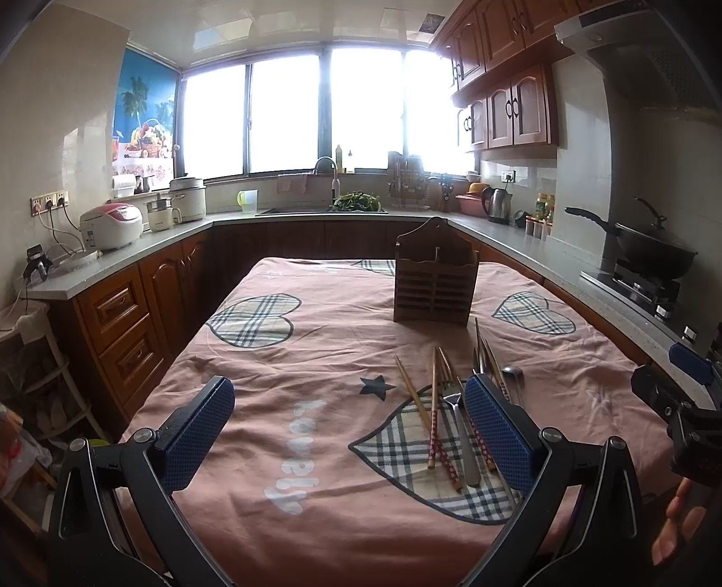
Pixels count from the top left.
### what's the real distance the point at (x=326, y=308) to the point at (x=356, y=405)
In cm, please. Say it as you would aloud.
twenty-six centimetres

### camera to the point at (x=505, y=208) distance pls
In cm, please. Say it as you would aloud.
one hundred forty-eight centimetres

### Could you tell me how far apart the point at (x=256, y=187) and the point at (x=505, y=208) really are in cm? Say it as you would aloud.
one hundred seventy-nine centimetres

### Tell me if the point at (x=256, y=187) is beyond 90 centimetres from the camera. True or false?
true

